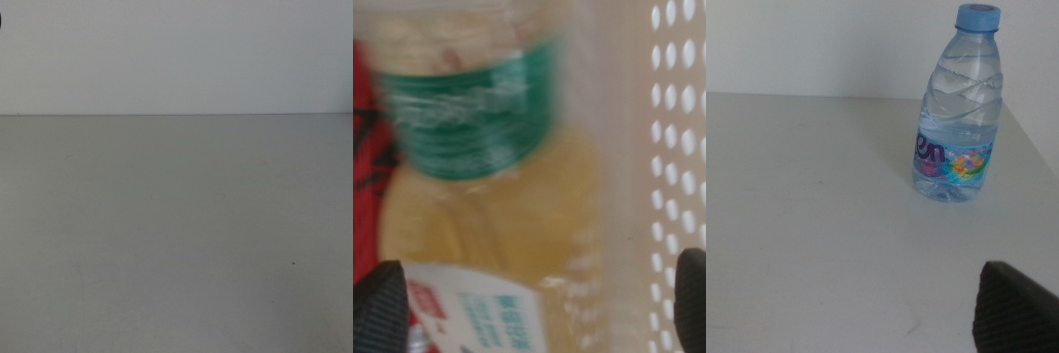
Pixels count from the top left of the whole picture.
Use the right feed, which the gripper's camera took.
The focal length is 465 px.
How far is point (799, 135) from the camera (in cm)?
54.5
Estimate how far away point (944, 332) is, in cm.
30.9
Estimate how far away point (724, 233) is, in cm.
39.1
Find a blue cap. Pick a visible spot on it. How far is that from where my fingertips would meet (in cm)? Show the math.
Where the fingertips would meet: pixel (841, 291), depth: about 11.9 cm
Blue cap: pixel (978, 16), depth: about 34.4 cm
Forward = object depth - fingertip depth = 34.4 - 11.9 = 22.5 cm
Right of the fingertips: about 11.3 cm
Down from the fingertips: about -14.3 cm
Distance = sqrt(forward^2 + right^2 + down^2) = sqrt(22.5^2 + 11.3^2 + (-14.3)^2) = 29.0 cm
